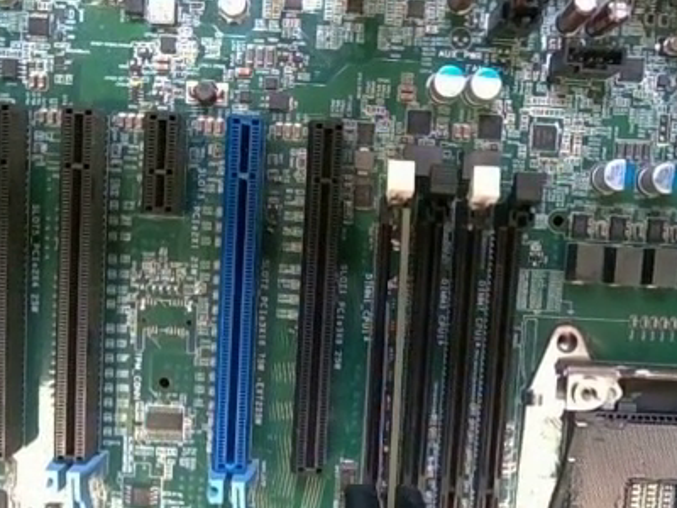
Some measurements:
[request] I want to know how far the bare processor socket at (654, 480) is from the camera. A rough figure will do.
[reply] It's roughly 0.18 metres from the lens.
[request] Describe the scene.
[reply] A close view of a green computer motherboard with several long expansion slots, most of them black and one blue. To the right of these are memory slots with black and white latches, and part of a processor socket with a metal frame shows at the lower right. Small chips, capacitors and other components are spread over the board.
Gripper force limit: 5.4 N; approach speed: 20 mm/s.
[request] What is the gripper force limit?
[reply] The gripper force limit is 5.4 N.
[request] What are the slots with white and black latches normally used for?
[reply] Holding memory modules
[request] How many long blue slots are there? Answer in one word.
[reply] One
